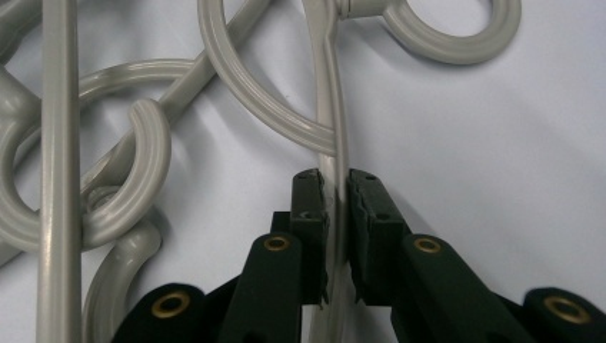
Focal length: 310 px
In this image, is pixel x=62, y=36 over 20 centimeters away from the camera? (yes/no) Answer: No.
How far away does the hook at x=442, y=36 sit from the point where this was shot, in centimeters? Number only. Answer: 11.9
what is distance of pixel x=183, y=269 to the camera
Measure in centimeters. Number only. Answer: 10.7
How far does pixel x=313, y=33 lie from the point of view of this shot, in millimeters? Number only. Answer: 101
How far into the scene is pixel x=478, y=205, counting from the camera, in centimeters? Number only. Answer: 10.8
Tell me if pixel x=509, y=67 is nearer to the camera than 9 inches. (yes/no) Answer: Yes.
